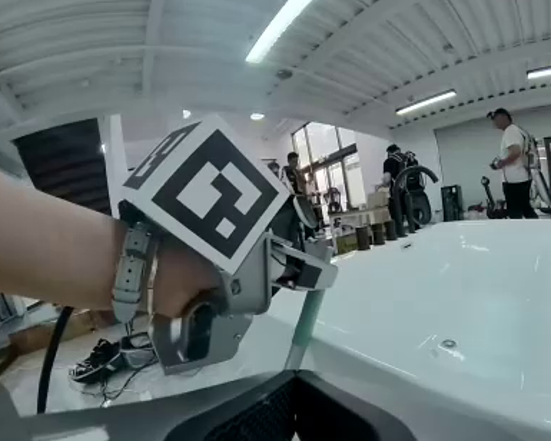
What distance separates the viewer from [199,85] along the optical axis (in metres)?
2.77

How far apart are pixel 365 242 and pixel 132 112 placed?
298.2cm

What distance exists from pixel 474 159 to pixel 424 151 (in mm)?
1127

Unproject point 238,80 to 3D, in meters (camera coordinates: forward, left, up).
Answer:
(2.884, 0.534, 1.935)

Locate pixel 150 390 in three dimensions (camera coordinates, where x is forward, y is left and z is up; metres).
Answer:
(0.823, 0.680, -0.819)

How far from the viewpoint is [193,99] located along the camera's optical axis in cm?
275.9

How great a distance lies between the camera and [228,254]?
0.12 meters

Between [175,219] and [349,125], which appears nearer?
[175,219]

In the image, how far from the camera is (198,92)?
2780 mm

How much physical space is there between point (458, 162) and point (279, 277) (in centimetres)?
540.0

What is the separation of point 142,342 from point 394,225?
1.72m

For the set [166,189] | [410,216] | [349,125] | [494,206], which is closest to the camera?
[166,189]

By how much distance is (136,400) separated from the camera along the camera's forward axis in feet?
2.45

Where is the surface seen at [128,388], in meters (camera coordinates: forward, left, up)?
(0.839, 0.847, -0.846)

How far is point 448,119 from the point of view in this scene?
3.77 m

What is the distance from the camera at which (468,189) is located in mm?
3590

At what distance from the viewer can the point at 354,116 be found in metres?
4.19

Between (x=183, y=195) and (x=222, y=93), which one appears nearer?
(x=183, y=195)

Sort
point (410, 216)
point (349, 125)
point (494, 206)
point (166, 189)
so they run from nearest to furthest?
point (166, 189) → point (410, 216) → point (494, 206) → point (349, 125)

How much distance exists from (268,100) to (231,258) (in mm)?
3741

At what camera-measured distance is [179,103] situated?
2662 millimetres

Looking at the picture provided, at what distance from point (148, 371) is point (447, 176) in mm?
5709

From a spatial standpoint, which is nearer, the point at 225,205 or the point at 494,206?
the point at 225,205
